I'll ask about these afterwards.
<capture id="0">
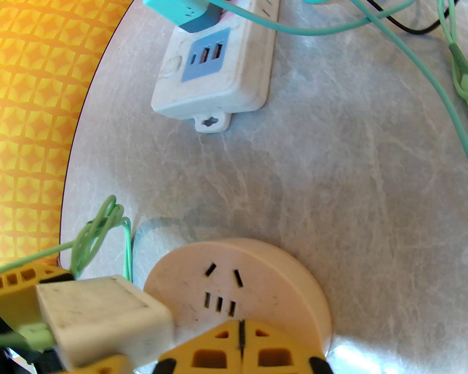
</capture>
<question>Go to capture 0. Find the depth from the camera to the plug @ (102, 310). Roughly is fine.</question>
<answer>8 cm</answer>
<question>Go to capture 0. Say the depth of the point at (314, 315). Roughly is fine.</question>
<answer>8 cm</answer>
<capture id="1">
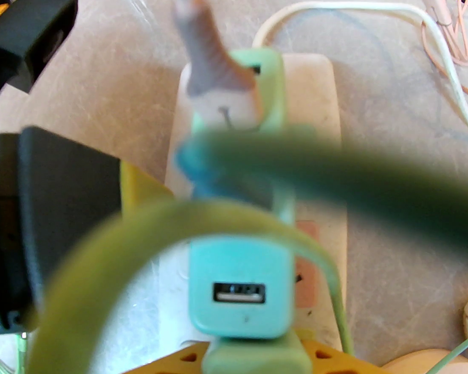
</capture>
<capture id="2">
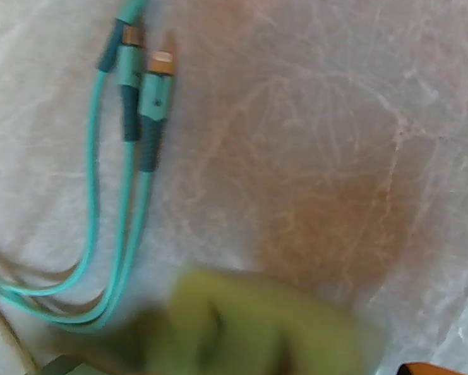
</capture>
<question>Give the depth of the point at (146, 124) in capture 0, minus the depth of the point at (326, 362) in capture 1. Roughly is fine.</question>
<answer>15 cm</answer>
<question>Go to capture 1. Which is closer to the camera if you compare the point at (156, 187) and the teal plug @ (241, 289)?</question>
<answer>the teal plug @ (241, 289)</answer>
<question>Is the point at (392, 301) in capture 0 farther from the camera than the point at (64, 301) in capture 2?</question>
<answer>no</answer>
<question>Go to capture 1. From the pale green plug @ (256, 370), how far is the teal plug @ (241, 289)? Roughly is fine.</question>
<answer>2 cm</answer>
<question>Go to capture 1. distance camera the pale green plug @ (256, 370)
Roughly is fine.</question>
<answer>6 cm</answer>
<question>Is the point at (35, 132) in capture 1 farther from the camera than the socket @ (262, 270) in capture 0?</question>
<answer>no</answer>
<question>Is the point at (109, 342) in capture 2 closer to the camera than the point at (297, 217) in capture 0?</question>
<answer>no</answer>
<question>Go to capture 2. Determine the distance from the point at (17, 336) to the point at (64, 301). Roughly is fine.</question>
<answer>5 cm</answer>
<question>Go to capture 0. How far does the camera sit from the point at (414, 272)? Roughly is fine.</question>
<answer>8 cm</answer>
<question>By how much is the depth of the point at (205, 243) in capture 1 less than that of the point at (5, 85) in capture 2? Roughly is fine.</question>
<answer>8 cm</answer>
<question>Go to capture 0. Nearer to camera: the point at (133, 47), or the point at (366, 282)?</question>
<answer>the point at (366, 282)</answer>
